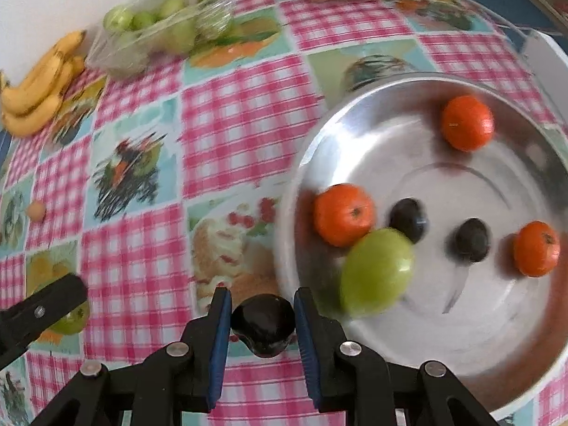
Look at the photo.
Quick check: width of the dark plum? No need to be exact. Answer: 0.03 meters
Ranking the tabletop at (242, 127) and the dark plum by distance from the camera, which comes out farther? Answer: the tabletop
